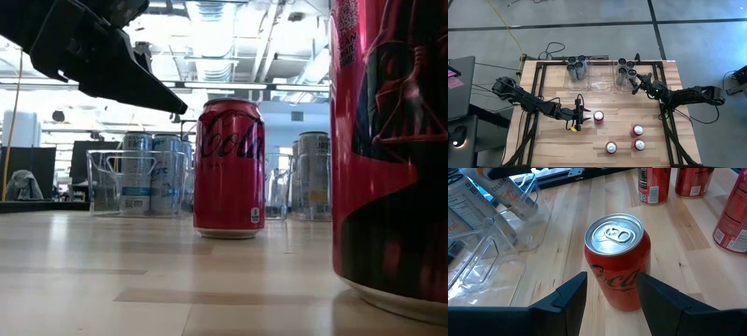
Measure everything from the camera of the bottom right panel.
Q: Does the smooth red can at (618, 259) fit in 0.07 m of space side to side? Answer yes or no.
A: Yes.
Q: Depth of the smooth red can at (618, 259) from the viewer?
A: Close to 0.124 m.
